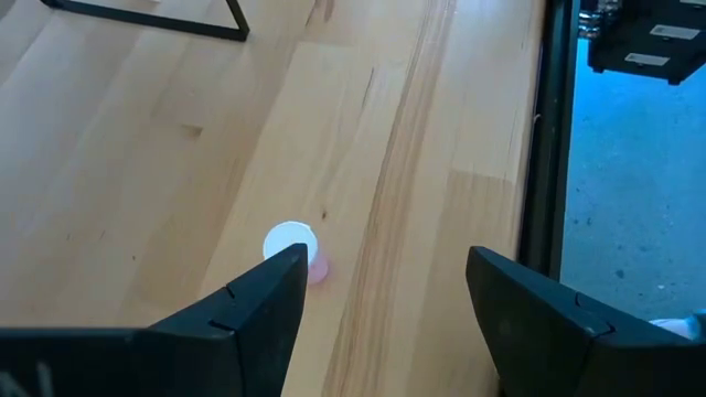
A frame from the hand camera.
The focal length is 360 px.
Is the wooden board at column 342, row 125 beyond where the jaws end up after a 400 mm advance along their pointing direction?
Nope
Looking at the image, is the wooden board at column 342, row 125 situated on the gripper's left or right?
Left
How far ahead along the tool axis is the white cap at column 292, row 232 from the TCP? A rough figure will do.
6 cm
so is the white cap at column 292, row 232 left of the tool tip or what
Yep
